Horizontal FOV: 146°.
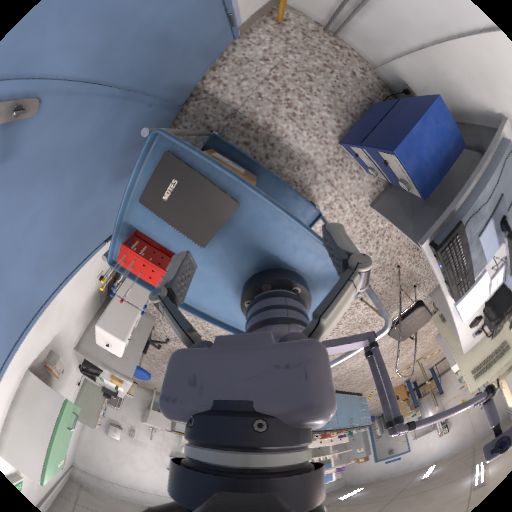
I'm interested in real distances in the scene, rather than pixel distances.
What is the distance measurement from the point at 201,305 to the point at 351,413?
3.984 m

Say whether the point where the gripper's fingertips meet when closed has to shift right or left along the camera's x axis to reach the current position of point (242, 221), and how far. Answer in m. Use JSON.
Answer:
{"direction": "left", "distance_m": 0.031}

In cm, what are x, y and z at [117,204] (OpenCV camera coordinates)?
(-80.8, -30.1, 95.6)

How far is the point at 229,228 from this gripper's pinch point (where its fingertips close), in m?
0.360

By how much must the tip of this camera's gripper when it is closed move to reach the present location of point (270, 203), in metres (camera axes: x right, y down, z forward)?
(0.031, -0.105, 0.285)

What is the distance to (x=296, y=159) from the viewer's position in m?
1.069

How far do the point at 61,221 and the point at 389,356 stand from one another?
3826mm

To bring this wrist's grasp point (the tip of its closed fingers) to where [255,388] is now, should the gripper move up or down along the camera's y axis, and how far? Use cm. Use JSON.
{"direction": "down", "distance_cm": 4.0}

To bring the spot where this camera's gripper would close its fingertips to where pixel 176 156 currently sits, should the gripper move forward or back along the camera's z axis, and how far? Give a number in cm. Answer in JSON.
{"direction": "forward", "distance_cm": 25.0}

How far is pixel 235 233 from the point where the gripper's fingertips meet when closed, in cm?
36.3

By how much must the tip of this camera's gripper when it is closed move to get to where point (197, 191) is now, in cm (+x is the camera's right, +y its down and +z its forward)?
(-12.9, -13.7, 28.7)

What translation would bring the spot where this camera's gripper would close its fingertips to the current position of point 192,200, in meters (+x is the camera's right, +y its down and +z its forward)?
(-0.143, -0.120, 0.298)

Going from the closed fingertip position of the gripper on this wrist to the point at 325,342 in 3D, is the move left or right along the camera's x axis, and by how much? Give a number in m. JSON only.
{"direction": "right", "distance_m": 0.169}

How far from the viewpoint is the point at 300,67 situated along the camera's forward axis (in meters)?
0.754

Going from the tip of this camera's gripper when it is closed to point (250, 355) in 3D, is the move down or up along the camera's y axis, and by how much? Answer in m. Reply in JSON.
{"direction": "down", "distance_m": 0.035}

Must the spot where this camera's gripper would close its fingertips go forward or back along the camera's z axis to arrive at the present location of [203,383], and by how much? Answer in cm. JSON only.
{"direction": "back", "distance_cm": 8.0}

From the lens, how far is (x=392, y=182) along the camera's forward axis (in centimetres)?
79.0

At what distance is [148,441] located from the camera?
2.613 metres

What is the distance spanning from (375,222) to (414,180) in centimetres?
75.5

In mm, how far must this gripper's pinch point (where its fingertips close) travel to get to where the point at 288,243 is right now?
378
